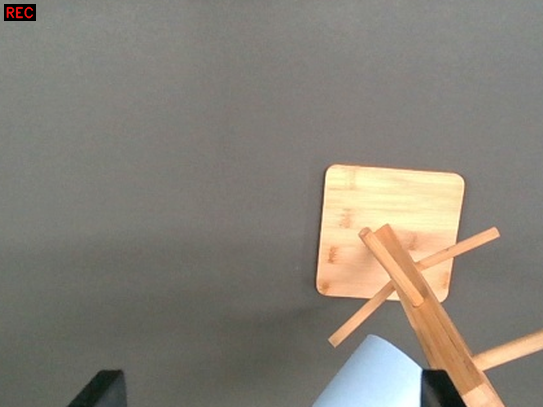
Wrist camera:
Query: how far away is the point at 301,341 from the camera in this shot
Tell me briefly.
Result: Close to 24.8 in.
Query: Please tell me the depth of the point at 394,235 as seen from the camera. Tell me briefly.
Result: 21.3 in or so.
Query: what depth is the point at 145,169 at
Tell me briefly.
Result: 23.3 in from the camera.
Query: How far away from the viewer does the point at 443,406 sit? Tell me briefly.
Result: Approximately 4.9 in.
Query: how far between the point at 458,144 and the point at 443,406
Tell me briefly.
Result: roughly 19.2 in
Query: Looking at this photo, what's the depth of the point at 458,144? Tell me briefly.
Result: Close to 22.2 in.
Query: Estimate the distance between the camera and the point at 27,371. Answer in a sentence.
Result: I'd say 25.9 in.
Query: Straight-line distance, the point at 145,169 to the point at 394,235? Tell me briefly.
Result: ~11.6 in
